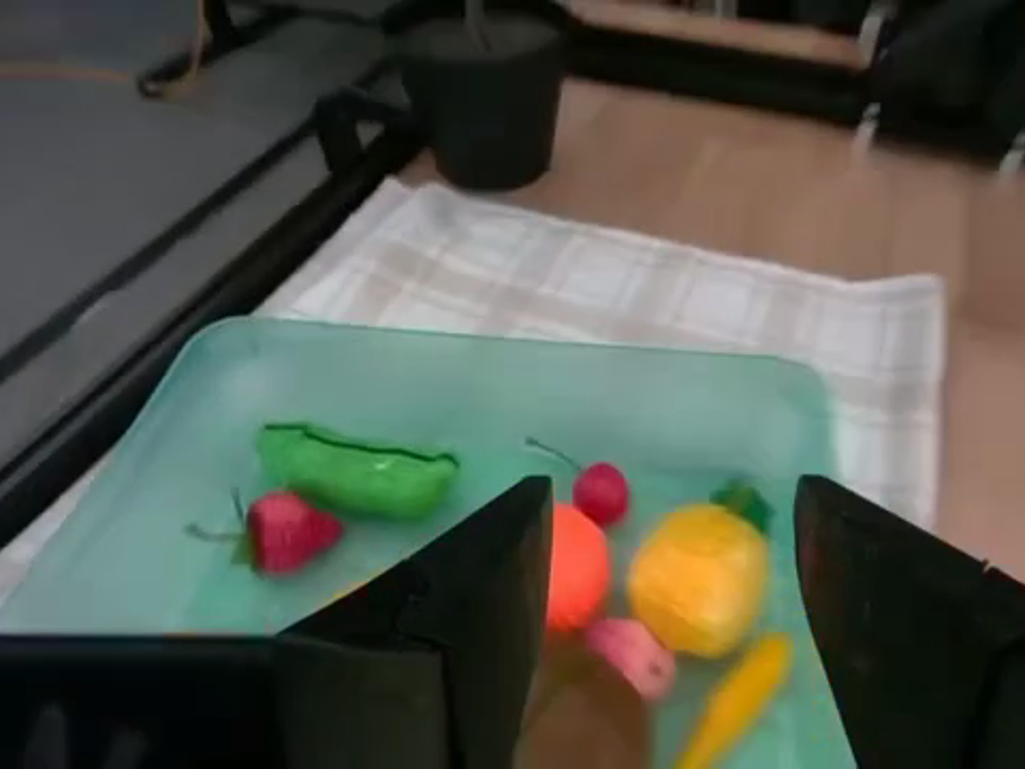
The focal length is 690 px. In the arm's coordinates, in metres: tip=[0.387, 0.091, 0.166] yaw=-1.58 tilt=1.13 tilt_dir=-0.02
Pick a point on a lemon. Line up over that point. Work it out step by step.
Lemon: at (697, 577)
Where the gripper would land: below the picture
Error right in the picture ≈ 0.020 m
Error up in the picture ≈ 0.058 m
Picture right, in the arm's axes = (cos(yaw), sin(yaw)) = (cos(-1.58), sin(-1.58)) = (-0.009, -1.000)
Picture up, in the arm's axes = (-sin(yaw), cos(yaw)) = (1.000, -0.009)
Move = error right * picture right + error up * picture up = 0.020 * (-0.009, -1.000) + 0.058 * (1.000, -0.009) = (0.058, -0.021) m
Goal = tip + move = (0.387, 0.091) + (0.058, -0.021) = (0.445, 0.070) m
Distance to move = sqrt(0.058^2 + (-0.021)^2) = 0.062 m
Already lined up (within 0.02 m)? 0.062 >= 0.02, so no
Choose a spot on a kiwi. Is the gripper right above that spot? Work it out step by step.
Kiwi: at (573, 723)
Where the gripper would land: below the picture
Error right in the picture ≈ -0.019 m
Error up in the picture ≈ 0.010 m
Picture right, in the arm's axes = (cos(yaw), sin(yaw)) = (cos(-1.58), sin(-1.58)) = (-0.009, -1.000)
Picture up, in the arm's axes = (-sin(yaw), cos(yaw)) = (1.000, -0.009)
Move = error right * picture right + error up * picture up = -0.019 * (-0.009, -1.000) + 0.010 * (1.000, -0.009) = (0.010, 0.019) m
Goal = tip + move = (0.387, 0.091) + (0.010, 0.019) = (0.397, 0.110) m
Distance to move = sqrt(0.010^2 + 0.019^2) = 0.021 m
Lined up (within 0.02 m)? 0.021 >= 0.02, so no
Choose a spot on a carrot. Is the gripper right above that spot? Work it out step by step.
Carrot: at (735, 684)
Where the gripper would land: below the picture
Error right in the picture ≈ 0.036 m
Error up in the picture ≈ 0.033 m
Picture right, in the arm's axes = (cos(yaw), sin(yaw)) = (cos(-1.58), sin(-1.58)) = (-0.009, -1.000)
Picture up, in the arm's axes = (-sin(yaw), cos(yaw)) = (1.000, -0.009)
Move = error right * picture right + error up * picture up = 0.036 * (-0.009, -1.000) + 0.033 * (1.000, -0.009) = (0.033, -0.036) m
Goal = tip + move = (0.387, 0.091) + (0.033, -0.036) = (0.420, 0.055) m
Distance to move = sqrt(0.033^2 + (-0.036)^2) = 0.049 m
Lined up (within 0.02 m)? 0.049 >= 0.02, so no
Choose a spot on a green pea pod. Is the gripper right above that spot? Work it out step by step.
Green pea pod: at (357, 471)
Where the gripper would land: below the picture
Error right in the picture ≈ -0.112 m
Error up in the picture ≈ 0.111 m
Picture right, in the arm's axes = (cos(yaw), sin(yaw)) = (cos(-1.58), sin(-1.58)) = (-0.009, -1.000)
Picture up, in the arm's axes = (-sin(yaw), cos(yaw)) = (1.000, -0.009)
Move = error right * picture right + error up * picture up = -0.112 * (-0.009, -1.000) + 0.111 * (1.000, -0.009) = (0.112, 0.111) m
Goal = tip + move = (0.387, 0.091) + (0.112, 0.111) = (0.499, 0.202) m
Distance to move = sqrt(0.112^2 + 0.111^2) = 0.158 m
Lined up (within 0.02 m)? 0.158 >= 0.02, so no
